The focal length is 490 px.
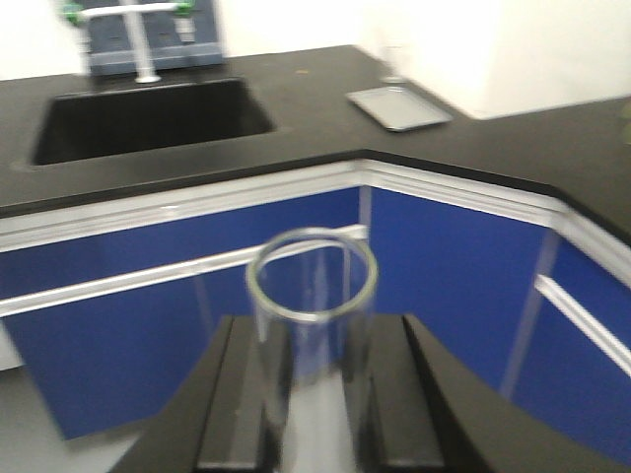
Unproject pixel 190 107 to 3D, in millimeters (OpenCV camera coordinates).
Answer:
(-328, -296, 1283)

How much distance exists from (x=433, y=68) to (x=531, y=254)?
0.525m

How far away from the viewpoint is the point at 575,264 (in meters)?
0.903

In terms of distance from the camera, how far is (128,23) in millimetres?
1226

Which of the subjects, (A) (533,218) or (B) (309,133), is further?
(B) (309,133)

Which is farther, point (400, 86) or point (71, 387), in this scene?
point (400, 86)

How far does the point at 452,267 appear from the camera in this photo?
108.6cm

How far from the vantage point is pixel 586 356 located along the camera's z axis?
932mm

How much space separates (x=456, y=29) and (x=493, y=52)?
120 mm

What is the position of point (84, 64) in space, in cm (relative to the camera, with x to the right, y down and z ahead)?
(-66.2, -44.6, 140.3)

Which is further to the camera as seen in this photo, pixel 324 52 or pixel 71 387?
pixel 324 52

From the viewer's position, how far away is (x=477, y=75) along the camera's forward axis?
1066mm

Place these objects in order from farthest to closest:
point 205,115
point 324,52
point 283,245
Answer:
1. point 324,52
2. point 205,115
3. point 283,245

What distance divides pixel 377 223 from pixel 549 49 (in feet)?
1.720

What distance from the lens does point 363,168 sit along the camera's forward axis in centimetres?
104.7

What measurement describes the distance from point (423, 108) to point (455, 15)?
20.9cm

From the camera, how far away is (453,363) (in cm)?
9.4

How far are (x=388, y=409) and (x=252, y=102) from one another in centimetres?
122.0

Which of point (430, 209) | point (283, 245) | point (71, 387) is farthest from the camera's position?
point (71, 387)

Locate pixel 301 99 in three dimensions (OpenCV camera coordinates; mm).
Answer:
(-37, -306, 1229)

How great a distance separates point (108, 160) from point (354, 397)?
3.178ft

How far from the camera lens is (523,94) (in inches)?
43.31

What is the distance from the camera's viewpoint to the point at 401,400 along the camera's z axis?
3.51 inches
